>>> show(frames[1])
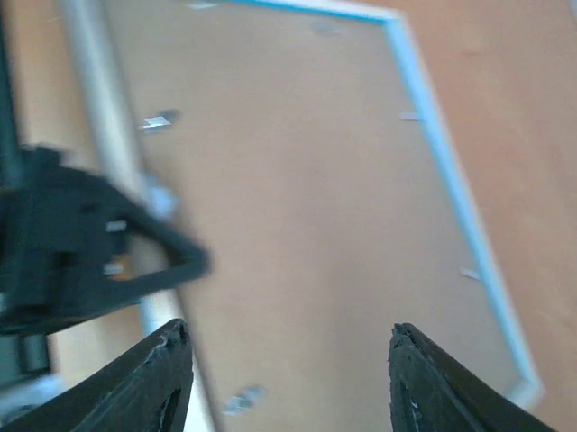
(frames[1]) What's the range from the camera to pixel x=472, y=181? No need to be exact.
16 in.

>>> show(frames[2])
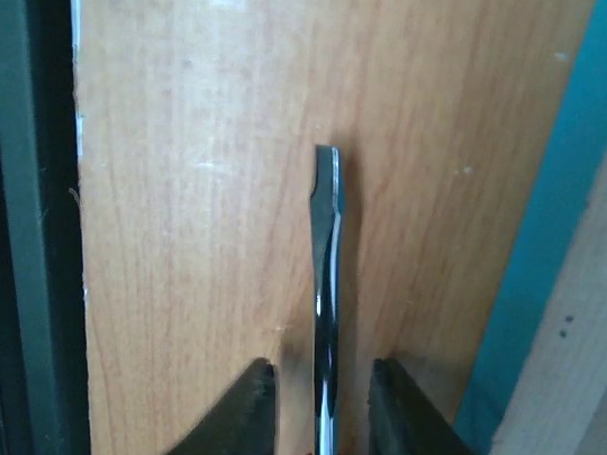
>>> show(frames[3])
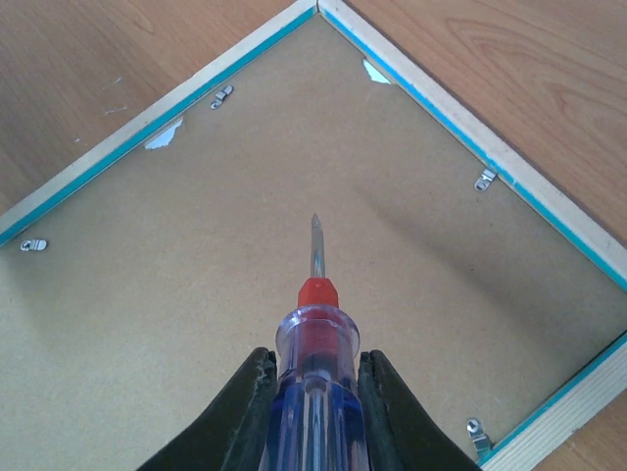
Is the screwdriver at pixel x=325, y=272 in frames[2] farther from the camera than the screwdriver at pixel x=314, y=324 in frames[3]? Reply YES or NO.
NO.

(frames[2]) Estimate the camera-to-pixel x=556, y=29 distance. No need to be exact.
3 in.

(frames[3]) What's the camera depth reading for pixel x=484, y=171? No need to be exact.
10 in.

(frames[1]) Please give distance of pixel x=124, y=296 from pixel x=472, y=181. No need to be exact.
15 in.

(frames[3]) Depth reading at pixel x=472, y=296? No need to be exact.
9 in.

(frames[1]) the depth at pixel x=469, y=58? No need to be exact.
17 in.

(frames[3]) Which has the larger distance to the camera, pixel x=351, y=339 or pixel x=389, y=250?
Pixel x=389, y=250.

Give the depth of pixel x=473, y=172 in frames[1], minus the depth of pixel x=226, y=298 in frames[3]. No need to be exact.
6 in.

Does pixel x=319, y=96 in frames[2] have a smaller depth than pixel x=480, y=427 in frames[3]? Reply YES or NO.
YES.

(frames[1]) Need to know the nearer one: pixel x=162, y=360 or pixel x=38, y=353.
Pixel x=162, y=360.

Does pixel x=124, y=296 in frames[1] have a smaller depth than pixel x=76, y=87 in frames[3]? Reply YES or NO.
YES.

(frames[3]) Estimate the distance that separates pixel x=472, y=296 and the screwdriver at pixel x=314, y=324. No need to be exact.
6 in.

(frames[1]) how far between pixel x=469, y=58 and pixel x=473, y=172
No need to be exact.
6 in.

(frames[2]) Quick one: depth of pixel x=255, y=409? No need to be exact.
3 in.

